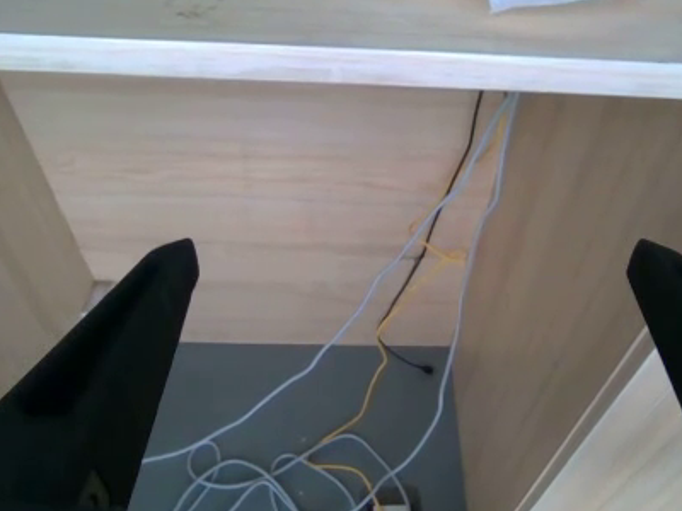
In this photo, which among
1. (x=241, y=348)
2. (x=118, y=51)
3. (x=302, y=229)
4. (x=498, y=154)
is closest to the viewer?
(x=118, y=51)

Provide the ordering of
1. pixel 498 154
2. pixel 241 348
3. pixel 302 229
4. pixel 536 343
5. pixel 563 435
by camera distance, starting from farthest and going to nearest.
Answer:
pixel 241 348, pixel 302 229, pixel 498 154, pixel 536 343, pixel 563 435

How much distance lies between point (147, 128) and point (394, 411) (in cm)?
69.4

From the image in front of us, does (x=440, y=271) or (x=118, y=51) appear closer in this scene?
(x=118, y=51)

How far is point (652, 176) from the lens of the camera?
1.457 ft

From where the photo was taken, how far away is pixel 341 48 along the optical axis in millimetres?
246

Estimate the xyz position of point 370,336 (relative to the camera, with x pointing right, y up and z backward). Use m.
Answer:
(0.069, -0.176, -1.222)

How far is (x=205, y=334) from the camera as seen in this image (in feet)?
4.112

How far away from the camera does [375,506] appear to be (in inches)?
40.40

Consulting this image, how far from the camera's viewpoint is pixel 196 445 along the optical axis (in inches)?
43.93

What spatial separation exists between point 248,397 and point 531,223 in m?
0.710

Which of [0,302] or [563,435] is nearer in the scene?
[563,435]

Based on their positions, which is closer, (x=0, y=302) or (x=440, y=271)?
(x=0, y=302)

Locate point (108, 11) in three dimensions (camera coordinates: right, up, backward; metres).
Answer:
(-0.110, 0.117, -0.285)

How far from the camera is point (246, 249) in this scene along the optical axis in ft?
3.496

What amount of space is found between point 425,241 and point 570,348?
0.452 m

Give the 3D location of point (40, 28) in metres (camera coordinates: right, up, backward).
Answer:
(-0.129, 0.098, -0.259)

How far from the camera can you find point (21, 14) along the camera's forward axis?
27.3cm

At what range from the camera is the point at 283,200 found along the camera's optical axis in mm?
976

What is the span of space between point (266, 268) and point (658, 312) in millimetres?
1002

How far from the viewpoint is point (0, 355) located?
85.2 centimetres

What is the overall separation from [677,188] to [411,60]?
0.269m

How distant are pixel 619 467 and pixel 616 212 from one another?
0.281 meters
